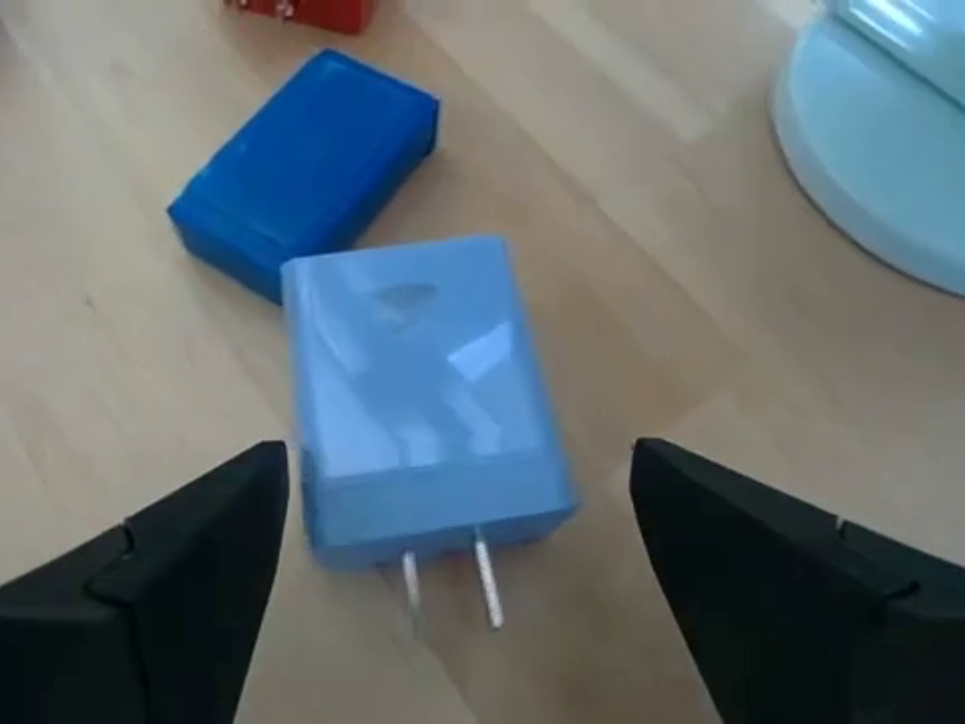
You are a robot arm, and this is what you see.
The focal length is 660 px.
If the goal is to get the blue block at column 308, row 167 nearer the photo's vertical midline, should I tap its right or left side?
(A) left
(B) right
(A)
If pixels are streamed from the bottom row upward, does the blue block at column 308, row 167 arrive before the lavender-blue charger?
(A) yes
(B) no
(B)
